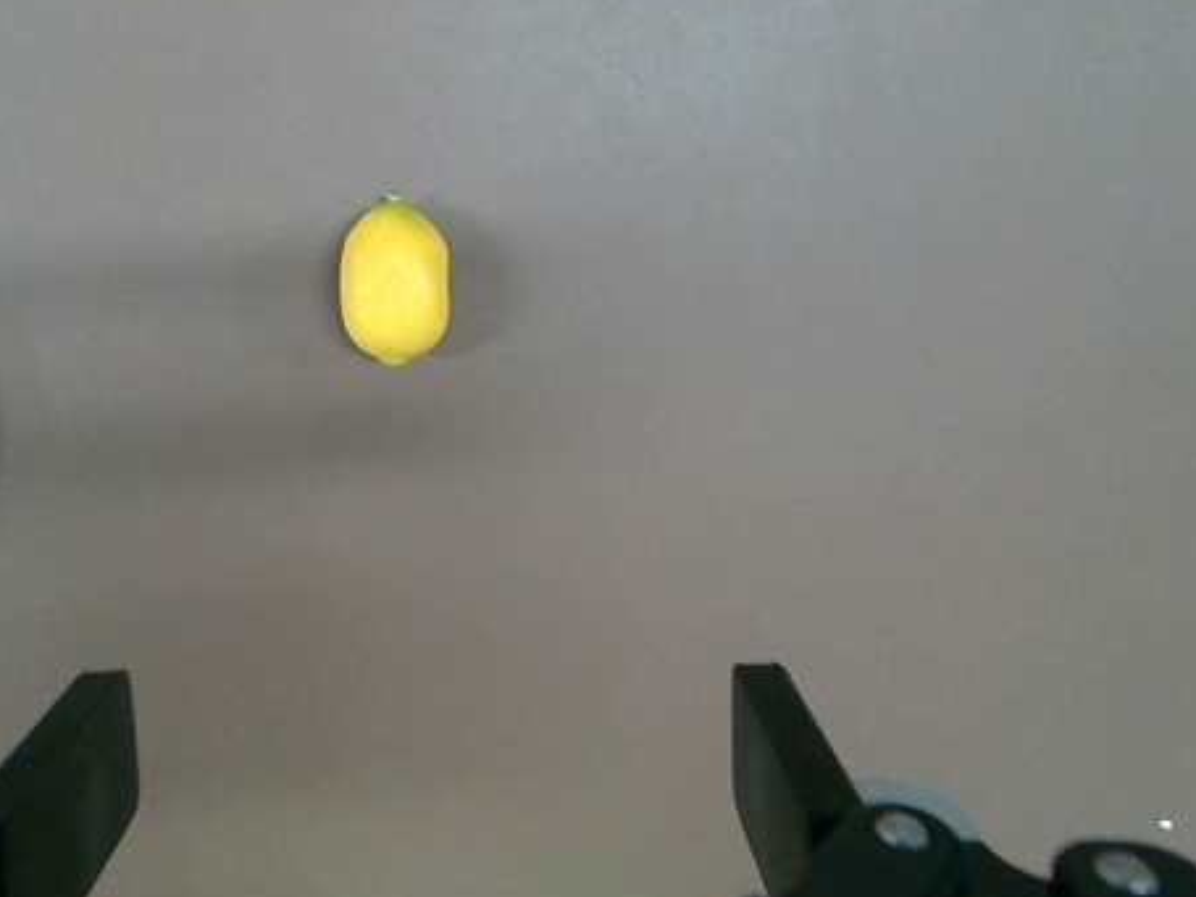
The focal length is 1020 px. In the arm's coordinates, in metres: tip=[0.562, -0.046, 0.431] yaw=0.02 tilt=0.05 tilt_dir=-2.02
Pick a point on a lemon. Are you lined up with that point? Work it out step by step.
Lemon: at (395, 264)
Spot straight below the gripper: (495, 289)
Gap right in the image ~ -0.052 m
Gap up in the image ~ 0.022 m
Image right, in the arm's axes = (cos(yaw), sin(yaw)) = (cos(0.02), sin(0.02)) = (1.000, 0.020)
Image up, in the arm's axes = (-sin(yaw), cos(yaw)) = (-0.020, 1.000)
Move = gap right * image right + gap up * image up = -0.052 * (1.000, 0.020) + 0.022 * (-0.020, 1.000) = (-0.052, 0.021) m
New position = tip + move = (0.562, -0.046) + (-0.052, 0.021) = (0.510, -0.025) m
Length of the move = sqrt((-0.052)**2 + 0.021**2) = 0.056 m
Lined up (within 0.02 m)? 0.056 >= 0.02, so no
